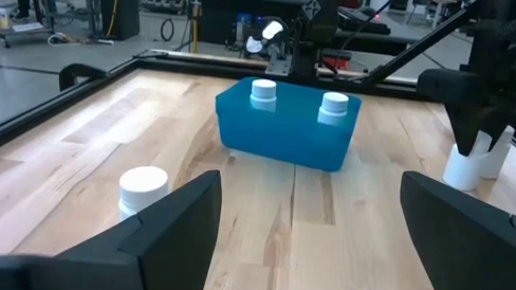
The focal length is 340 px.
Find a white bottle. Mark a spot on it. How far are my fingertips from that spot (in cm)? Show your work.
Where the fingertips would meet: at (313, 186), depth ≈ 11.0 cm
White bottle: at (144, 181), depth ≈ 28.5 cm
Ahead = object depth - fingertip depth = 28.5 - 11.0 = 17.5 cm
Right of the fingertips ≈ -12.5 cm
Down from the fingertips ≈ 2.7 cm
Distance = sqrt(ahead^2 + right^2 + down^2) = sqrt(17.5^2 + (-12.5)^2 + 2.7^2) = 21.7 cm
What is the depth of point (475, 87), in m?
0.385
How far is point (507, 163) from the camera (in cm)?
53.8
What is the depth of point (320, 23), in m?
0.691
